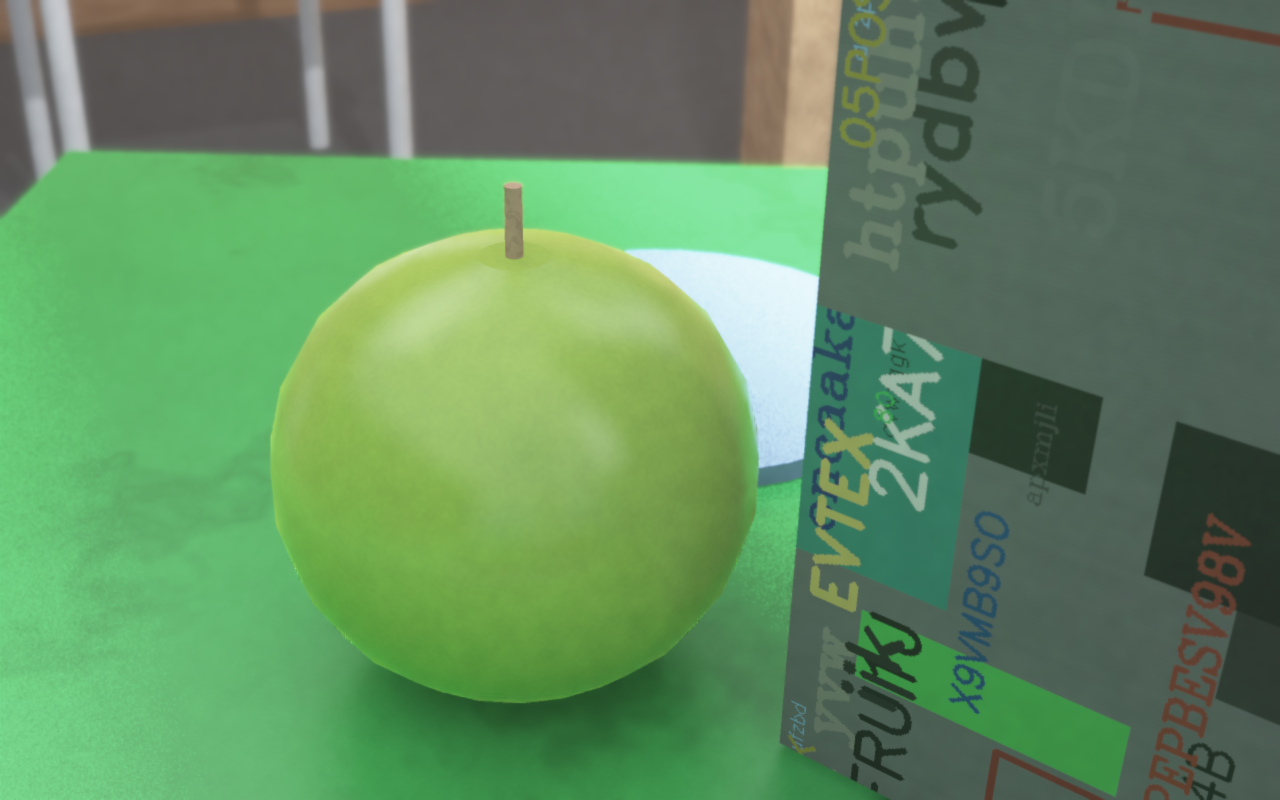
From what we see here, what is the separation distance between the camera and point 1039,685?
19.1 cm

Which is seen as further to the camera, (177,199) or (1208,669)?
(177,199)

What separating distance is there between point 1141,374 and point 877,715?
0.215ft

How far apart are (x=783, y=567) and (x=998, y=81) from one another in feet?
0.385

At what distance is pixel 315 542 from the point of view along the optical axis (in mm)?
207

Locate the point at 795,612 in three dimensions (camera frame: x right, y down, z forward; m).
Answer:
(0.021, 0.029, 0.212)

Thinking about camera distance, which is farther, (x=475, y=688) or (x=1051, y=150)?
(x=475, y=688)

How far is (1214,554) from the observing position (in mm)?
170

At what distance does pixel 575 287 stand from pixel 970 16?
6.6 cm

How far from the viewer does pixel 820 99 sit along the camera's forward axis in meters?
1.455

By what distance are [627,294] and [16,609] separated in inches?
4.52

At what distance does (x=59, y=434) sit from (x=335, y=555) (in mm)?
118

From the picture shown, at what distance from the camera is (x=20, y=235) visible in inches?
15.06

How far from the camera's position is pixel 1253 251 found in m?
0.155

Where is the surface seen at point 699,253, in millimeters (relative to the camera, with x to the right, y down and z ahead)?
(14, -35, 372)

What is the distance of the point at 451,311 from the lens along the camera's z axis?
0.203 m

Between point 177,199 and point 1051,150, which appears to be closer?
point 1051,150

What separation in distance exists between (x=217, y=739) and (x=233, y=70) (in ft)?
8.336

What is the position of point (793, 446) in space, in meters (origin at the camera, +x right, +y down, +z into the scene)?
(0.029, 0.009, 0.292)

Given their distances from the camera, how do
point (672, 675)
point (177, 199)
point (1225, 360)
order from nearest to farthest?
point (1225, 360)
point (672, 675)
point (177, 199)

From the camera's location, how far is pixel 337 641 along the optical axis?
0.799ft

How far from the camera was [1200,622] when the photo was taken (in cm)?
17.4

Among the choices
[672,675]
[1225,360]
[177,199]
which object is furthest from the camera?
[177,199]
